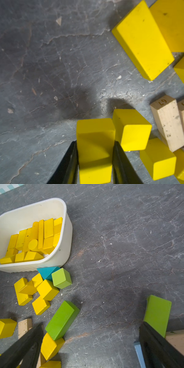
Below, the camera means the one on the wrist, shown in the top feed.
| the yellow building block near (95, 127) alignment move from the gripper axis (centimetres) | 0.1 right; 2.6 up |
